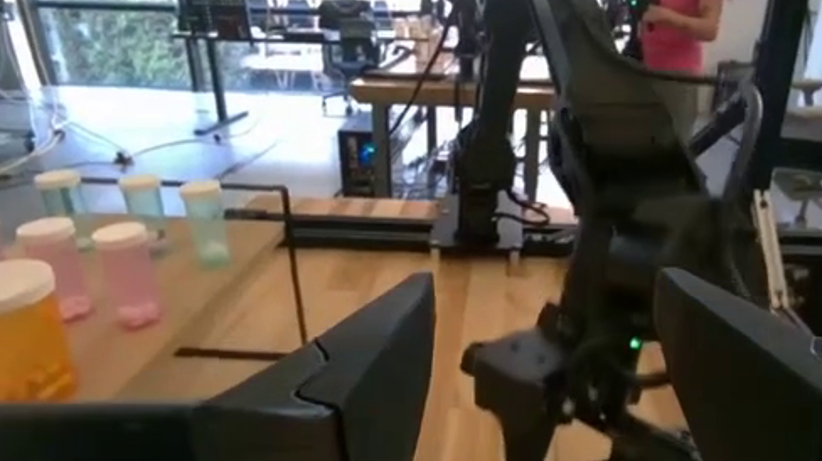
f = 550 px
If the camera panned right, would the pink medicine bottle at (123, 244)'s distance from the centre of the view grow?
yes
Imagine arms parked at each side of the frame. Which arm, left or right, would need to stretch more to reach the white cap at (4, 286)?
right
If the pink medicine bottle at (123, 244) were moved farther out on its current side of the gripper, which way would it go in the image, right or left?
left
